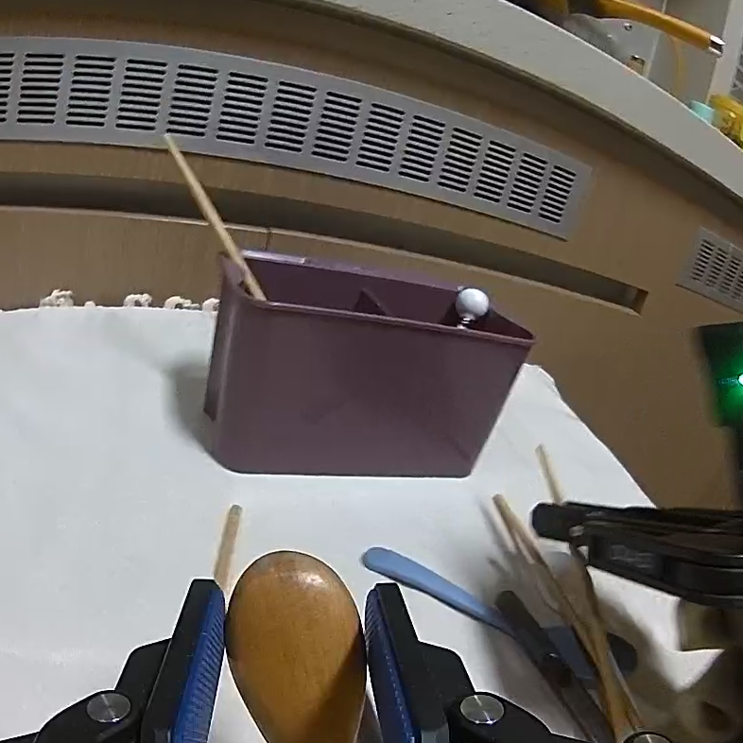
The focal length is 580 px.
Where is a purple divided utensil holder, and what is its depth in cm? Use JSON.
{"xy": [354, 372], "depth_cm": 31.0}
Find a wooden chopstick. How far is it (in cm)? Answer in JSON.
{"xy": [202, 198], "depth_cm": 31.6}
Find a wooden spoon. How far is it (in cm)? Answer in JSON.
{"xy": [291, 620], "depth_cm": 11.4}
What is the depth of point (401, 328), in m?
0.299
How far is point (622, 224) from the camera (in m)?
0.504
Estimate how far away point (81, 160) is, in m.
0.373
